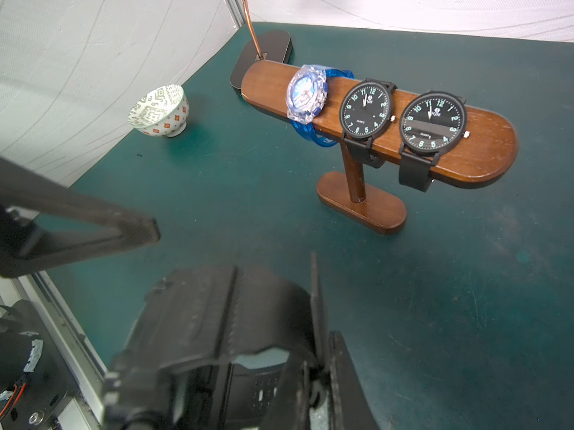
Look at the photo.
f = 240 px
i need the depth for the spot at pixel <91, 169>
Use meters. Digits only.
0.566

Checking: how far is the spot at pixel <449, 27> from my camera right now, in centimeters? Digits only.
43.1

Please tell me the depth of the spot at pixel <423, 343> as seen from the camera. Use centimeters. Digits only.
22.3

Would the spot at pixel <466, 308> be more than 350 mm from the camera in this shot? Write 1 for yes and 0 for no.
0

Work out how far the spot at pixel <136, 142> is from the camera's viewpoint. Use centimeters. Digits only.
57.2

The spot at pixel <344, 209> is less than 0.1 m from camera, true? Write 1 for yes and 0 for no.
0

